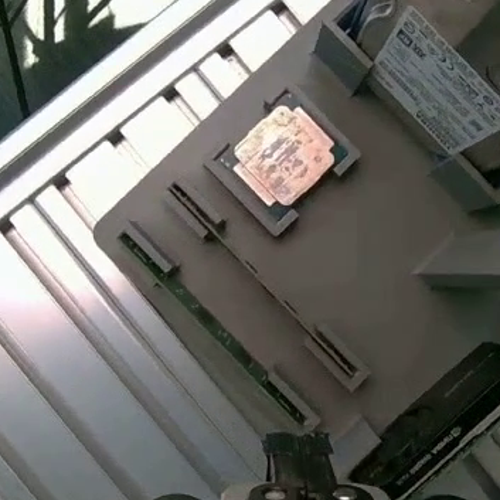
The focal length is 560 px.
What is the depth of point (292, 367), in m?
0.309
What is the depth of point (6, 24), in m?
1.005
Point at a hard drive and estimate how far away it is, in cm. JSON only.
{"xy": [497, 77], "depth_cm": 20.9}
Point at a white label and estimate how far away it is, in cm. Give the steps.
Pixel: (418, 67)
Edge pixels: (389, 37), (486, 137)
Span in pixels = √((486 − 389)² + (137 − 37)²) = 139 px
Real span ≈ 6.2 cm
Depth = focal length × real span ÷ span in pixels = 560 × 6.2 ÷ 139 = 25.0 cm
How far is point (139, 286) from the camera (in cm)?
31.3
